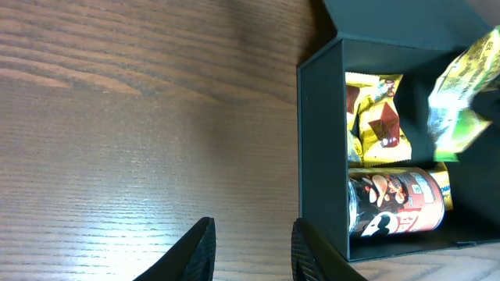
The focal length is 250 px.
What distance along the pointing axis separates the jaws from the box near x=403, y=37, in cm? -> about 17.0 cm
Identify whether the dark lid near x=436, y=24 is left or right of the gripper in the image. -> right
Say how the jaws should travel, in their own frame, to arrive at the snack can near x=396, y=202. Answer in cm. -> right: 12.5 cm, then down: 7.2 cm, then forward: 10.2 cm
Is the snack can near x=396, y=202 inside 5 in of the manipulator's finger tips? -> no
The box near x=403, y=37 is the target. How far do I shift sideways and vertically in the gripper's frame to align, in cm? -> right: 13.4 cm, then up: 5.6 cm
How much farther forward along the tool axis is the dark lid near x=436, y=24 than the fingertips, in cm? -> about 20.5 cm
